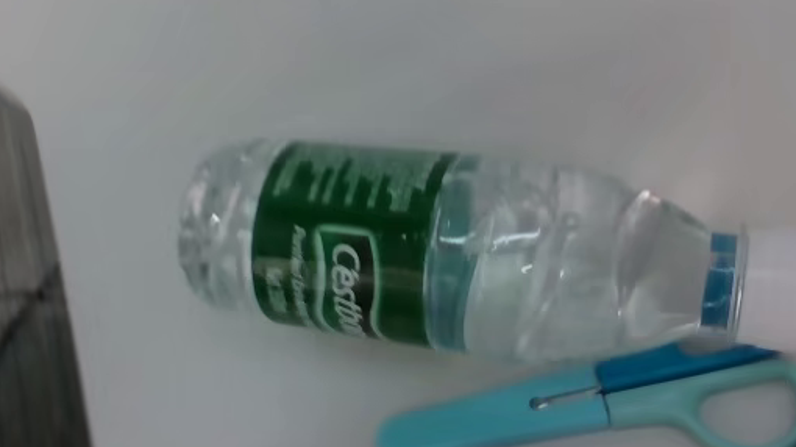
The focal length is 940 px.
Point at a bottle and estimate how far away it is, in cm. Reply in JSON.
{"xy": [483, 255], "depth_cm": 25.6}
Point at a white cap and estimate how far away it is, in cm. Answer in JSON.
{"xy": [773, 321], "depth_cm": 24.7}
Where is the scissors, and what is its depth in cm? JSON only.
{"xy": [662, 385], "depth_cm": 27.0}
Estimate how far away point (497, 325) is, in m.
0.26
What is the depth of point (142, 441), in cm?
31.8
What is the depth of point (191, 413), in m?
0.32
